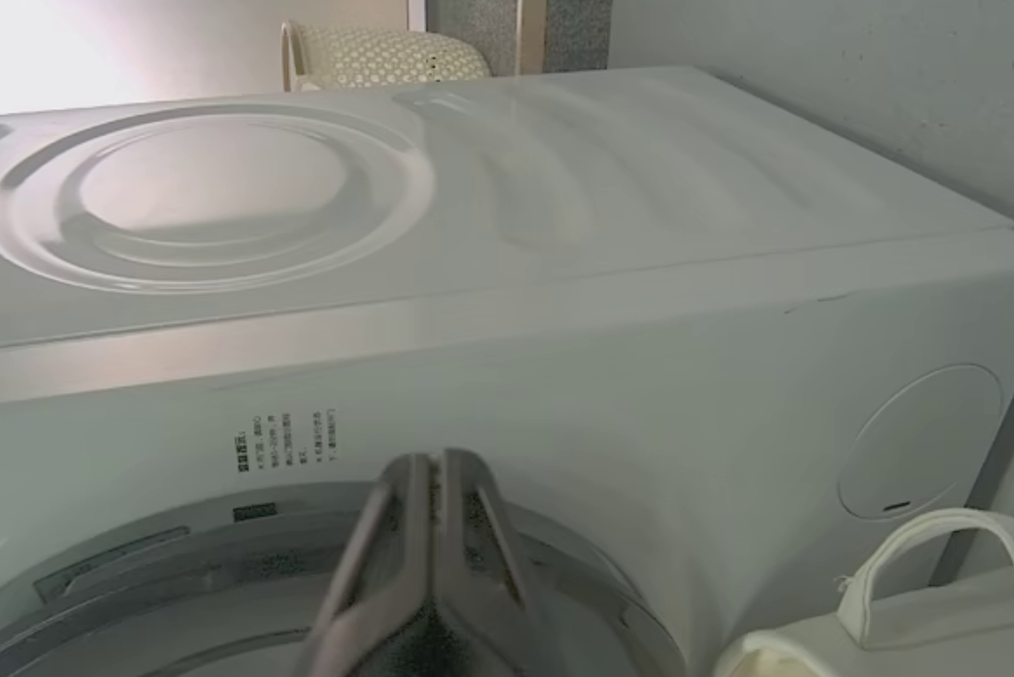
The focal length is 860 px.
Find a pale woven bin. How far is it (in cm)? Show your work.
Position in the image: (329, 54)
Edge pixels: (282, 56), (480, 56)
Size in the image = 480 − 282 = 198 px
Physical size ≈ 24.3 cm
Depth = focal length × physical size / size in the image = 860 × 24.3 / 198 = 105.5 cm
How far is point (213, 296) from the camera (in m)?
0.419
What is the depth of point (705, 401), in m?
0.454
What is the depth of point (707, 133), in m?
0.628
